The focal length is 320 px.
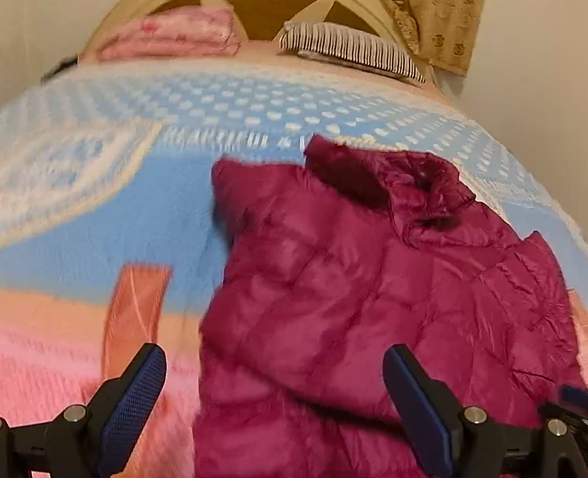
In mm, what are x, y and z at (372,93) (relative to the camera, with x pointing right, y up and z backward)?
(248, 456, -909)

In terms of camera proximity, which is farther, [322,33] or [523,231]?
[322,33]

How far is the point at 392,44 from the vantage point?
118.5 centimetres

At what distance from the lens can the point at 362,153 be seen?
44.7 cm

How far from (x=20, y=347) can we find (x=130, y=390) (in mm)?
205

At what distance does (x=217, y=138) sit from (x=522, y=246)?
0.47 metres

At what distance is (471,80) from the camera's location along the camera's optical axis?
5.047ft

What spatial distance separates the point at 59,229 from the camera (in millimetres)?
280

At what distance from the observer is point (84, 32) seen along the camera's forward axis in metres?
1.21

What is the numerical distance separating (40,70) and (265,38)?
4.530 ft

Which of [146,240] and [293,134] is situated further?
[293,134]

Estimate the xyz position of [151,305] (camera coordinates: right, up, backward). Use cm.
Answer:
(-11.5, -5.3, -23.8)

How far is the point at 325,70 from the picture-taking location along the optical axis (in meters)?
1.06

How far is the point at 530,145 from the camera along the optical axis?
4.994 feet

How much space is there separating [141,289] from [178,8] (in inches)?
61.53

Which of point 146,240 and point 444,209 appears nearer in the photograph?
point 146,240

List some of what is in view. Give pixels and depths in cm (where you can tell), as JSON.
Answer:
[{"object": "folded pink blanket", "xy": [171, 32], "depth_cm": 96.5}, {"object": "jacket", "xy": [374, 293]}, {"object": "striped pillow", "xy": [354, 47], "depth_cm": 116.5}, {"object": "fleece blanket", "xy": [35, 266], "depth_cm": 23.7}]

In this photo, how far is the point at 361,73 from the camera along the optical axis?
1.17m
